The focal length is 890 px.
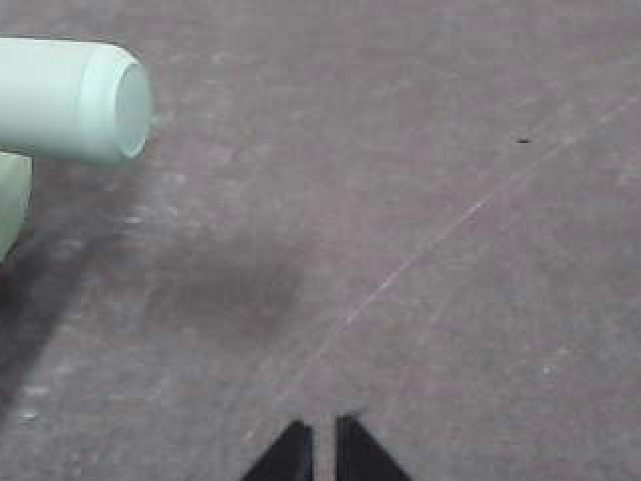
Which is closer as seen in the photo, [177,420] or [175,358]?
[177,420]

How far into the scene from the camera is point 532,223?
38.4cm

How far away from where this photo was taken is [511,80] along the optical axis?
50.6 centimetres

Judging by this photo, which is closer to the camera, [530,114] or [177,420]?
[177,420]

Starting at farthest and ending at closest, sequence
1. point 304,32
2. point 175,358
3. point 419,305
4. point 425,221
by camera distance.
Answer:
point 304,32
point 425,221
point 419,305
point 175,358

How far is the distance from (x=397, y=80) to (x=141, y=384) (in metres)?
0.269

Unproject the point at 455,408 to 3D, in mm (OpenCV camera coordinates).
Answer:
(44, 55, 293)

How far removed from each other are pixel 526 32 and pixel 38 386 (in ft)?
1.282

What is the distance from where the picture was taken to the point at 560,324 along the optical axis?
0.328 meters

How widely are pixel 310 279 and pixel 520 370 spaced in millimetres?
90

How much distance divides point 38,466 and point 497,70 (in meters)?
0.351

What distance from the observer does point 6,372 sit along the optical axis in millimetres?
305

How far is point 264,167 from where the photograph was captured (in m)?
0.423

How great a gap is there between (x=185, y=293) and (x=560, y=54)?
0.305m

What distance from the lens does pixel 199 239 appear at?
37.3 cm

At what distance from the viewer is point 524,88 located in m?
0.496

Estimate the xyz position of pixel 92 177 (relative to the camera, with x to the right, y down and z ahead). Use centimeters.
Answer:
(-10.6, -2.9, 41.4)

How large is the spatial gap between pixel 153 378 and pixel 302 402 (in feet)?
0.171

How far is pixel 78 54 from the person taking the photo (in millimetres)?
225

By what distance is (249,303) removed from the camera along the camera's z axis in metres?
0.337

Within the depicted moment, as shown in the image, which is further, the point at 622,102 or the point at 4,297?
the point at 622,102

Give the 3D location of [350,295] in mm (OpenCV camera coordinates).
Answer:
(11, 21, 342)

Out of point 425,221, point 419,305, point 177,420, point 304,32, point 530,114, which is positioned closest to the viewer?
point 177,420
